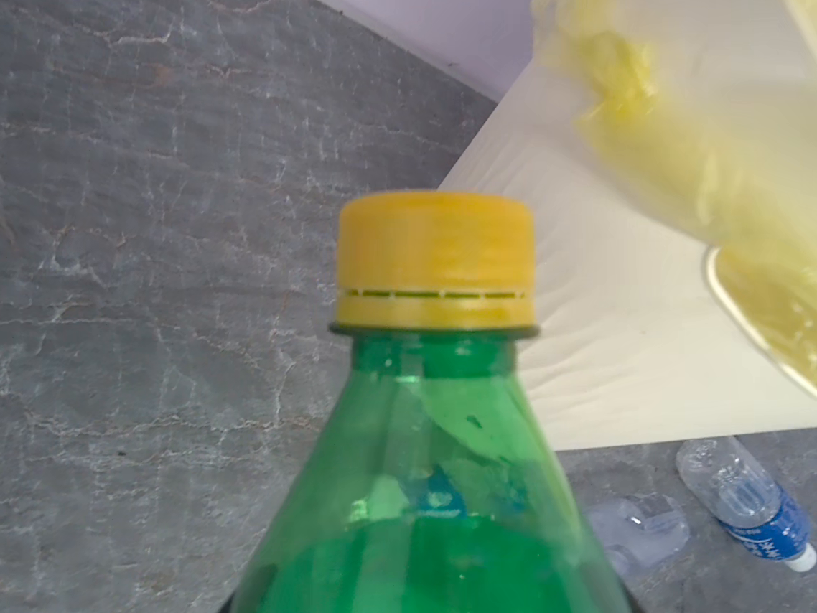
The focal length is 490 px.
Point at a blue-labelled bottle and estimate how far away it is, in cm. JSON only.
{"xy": [751, 506], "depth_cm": 45.7}
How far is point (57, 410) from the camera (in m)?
0.271
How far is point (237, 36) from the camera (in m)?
0.410
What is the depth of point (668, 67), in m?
0.157
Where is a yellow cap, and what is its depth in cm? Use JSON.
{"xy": [435, 255], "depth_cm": 6.8}
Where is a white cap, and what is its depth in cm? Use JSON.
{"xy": [804, 560], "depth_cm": 48.3}
